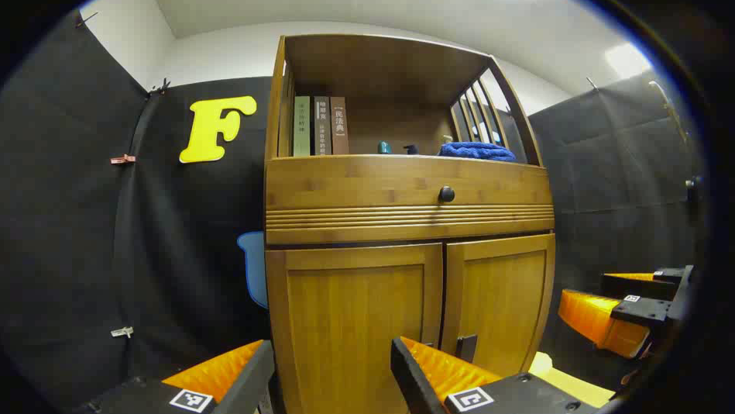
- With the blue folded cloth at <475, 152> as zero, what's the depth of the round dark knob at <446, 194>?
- About -13.4 cm.
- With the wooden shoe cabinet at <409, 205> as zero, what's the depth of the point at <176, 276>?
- About 23.5 cm.
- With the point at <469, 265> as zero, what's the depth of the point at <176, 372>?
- About 13.5 cm.
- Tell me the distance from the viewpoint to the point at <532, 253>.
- Its depth is about 41.4 cm.
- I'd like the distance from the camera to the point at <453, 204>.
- 39.8 cm.
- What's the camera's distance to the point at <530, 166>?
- 43.8 cm or so.
